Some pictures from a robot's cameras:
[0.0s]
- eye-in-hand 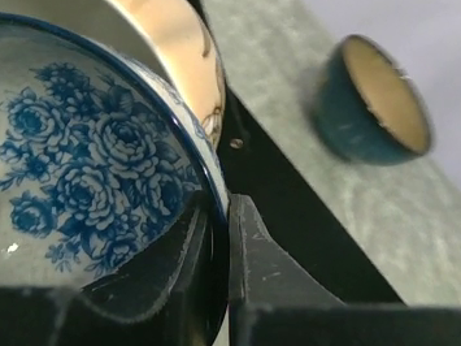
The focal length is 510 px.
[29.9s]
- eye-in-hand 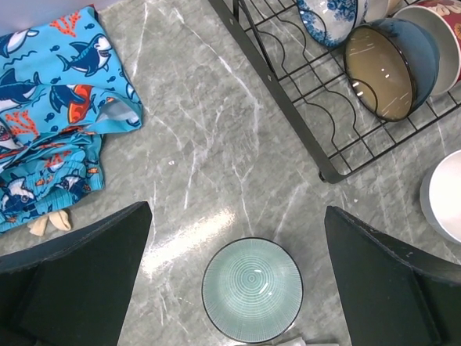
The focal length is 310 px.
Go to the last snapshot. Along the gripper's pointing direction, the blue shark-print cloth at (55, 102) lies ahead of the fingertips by 0.252 metres.
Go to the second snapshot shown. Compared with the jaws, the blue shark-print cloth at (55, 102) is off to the left.
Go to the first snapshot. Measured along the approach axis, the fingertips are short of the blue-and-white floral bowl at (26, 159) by 0.018 metres.
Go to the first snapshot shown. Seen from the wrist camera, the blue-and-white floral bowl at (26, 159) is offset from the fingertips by 0.065 metres left.
